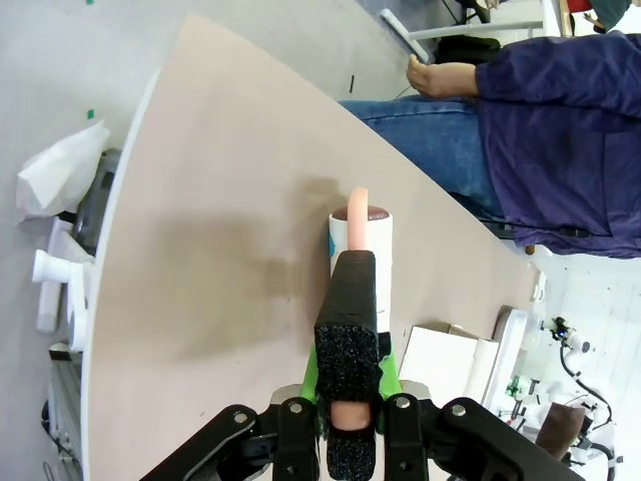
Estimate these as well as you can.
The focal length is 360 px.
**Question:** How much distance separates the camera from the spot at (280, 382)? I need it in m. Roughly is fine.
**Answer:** 0.26 meters

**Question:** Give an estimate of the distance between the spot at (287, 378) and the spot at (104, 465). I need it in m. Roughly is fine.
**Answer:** 0.15 meters

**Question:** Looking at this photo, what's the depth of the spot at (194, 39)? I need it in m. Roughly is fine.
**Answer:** 0.17 meters

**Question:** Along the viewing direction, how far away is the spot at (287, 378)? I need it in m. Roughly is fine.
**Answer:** 0.26 meters

